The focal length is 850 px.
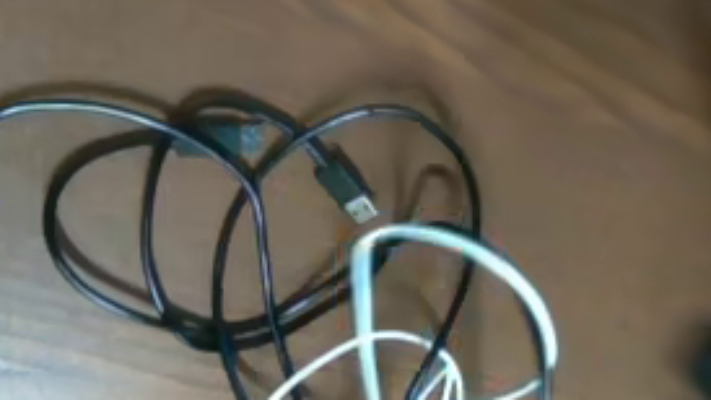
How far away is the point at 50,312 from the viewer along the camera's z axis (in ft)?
1.165

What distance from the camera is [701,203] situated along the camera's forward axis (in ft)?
1.629

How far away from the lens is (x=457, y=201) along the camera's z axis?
430 millimetres

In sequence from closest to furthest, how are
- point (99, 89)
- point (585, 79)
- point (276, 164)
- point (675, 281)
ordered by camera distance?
point (99, 89)
point (276, 164)
point (585, 79)
point (675, 281)

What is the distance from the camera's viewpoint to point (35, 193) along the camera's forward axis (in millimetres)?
351

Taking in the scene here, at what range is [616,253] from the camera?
0.473 metres

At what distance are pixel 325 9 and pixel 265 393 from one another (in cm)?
18.0

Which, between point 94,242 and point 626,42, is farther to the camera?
point 626,42

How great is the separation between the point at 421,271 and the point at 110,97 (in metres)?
0.168

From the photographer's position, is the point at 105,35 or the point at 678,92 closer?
the point at 105,35

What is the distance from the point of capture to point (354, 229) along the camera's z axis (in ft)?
1.338

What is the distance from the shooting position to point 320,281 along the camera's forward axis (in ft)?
1.320

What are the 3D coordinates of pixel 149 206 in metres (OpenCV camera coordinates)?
(-0.088, 0.004, 0.368)

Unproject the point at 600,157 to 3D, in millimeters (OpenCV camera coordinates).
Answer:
(135, -23, 464)

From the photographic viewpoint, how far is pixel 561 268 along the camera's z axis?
1.505ft

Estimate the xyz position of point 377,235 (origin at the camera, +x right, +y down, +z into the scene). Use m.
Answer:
(0.011, 0.018, 0.413)

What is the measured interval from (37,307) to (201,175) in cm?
8.9

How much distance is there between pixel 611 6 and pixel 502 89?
0.082m

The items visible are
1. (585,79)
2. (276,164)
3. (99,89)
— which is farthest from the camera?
(585,79)

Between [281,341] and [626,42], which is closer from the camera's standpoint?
[281,341]

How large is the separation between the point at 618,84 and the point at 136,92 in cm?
25.7

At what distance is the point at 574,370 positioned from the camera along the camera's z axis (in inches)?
18.39
